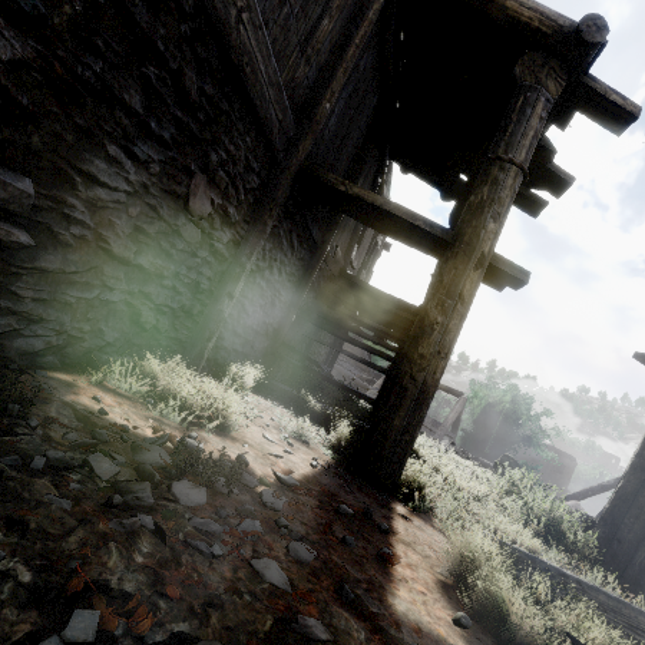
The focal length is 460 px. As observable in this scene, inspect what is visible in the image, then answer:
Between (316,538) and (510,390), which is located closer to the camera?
(316,538)

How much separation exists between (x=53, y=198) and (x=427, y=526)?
3.39 metres

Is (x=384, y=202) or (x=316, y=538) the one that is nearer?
(x=316, y=538)

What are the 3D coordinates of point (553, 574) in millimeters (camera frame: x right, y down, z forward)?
(1392, 1508, 2839)

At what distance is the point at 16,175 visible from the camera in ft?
6.30

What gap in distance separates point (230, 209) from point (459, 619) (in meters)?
3.28

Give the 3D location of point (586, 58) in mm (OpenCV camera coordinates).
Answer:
(2768, -2786, 4726)

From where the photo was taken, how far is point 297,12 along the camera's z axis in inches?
144

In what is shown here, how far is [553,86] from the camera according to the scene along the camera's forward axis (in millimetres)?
4774

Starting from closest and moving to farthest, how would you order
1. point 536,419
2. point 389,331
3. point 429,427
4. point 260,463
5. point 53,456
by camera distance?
point 53,456 → point 260,463 → point 389,331 → point 429,427 → point 536,419

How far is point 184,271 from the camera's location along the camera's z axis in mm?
3657

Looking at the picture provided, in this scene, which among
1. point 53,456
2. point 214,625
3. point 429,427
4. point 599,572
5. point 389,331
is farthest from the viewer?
point 429,427

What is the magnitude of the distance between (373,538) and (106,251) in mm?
2318

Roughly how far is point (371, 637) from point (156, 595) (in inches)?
31.8

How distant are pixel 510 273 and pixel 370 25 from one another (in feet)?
10.2

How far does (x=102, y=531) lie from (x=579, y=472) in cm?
8762

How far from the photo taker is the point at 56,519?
1.44m

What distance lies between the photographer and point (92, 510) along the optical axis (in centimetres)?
155

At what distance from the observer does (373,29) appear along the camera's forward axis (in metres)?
5.38

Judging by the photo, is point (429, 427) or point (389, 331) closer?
point (389, 331)

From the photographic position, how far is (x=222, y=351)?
522 cm

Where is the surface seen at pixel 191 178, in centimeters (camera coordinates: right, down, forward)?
(-93, -102, 318)

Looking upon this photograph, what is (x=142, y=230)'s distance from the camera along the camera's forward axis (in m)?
2.93
